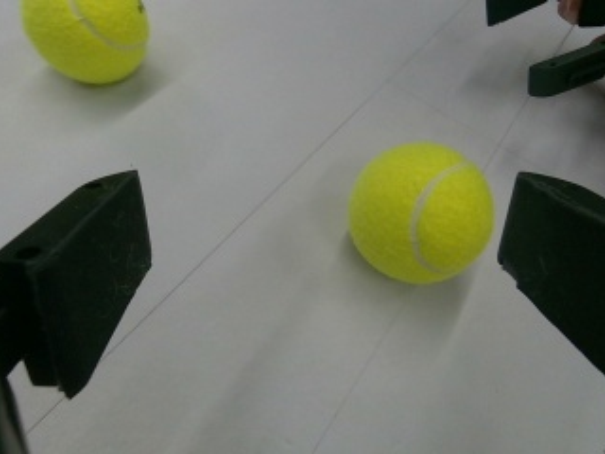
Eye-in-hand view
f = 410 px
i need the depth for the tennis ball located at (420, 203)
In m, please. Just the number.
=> 0.168
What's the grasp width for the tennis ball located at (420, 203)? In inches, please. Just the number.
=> 2.4
